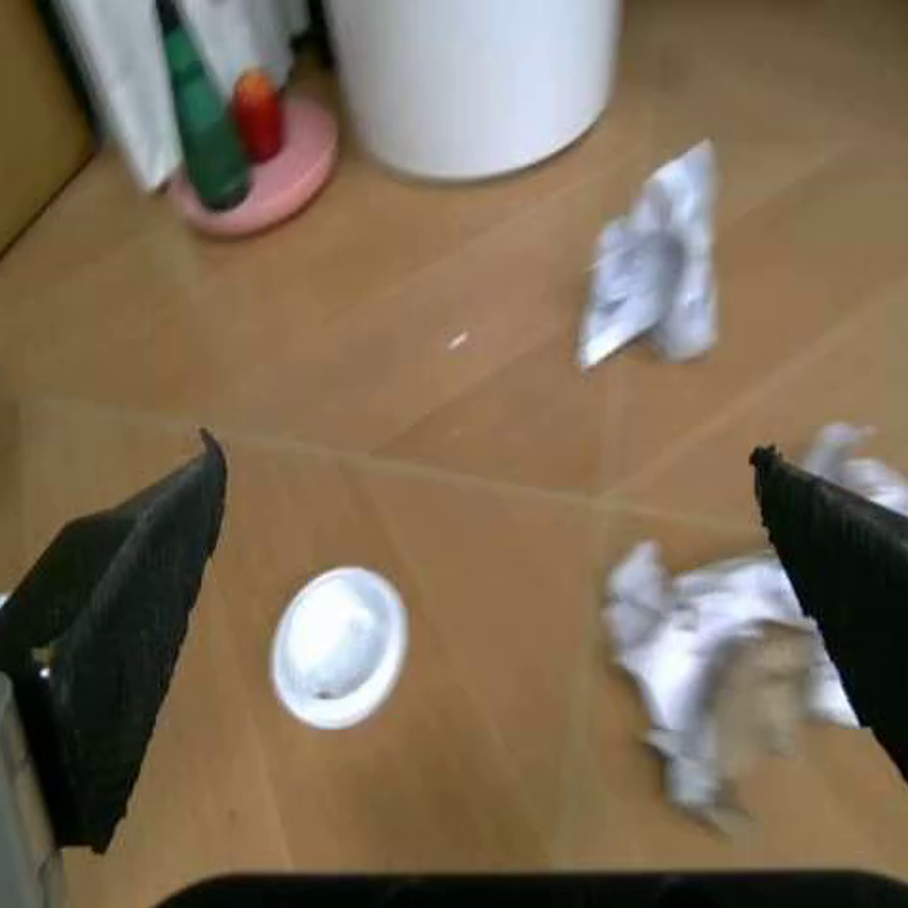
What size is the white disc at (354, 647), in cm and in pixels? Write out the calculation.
Actual size ≈ 9.4 cm
Edges: (272, 647), (405, 647)
Size in pixels = 405 − 272 = 133 px
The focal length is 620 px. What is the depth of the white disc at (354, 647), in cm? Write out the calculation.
Distance = focal length × actual size ÷ size in pixels = 620 × 9.4 ÷ 133 = 43.8 cm
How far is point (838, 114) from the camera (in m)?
0.660
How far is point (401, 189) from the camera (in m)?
0.727
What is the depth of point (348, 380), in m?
0.580
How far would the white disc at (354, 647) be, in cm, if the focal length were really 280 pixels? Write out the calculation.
Distance = focal length × actual size ÷ size in pixels = 280 × 9.4 ÷ 133 = 19.8 cm
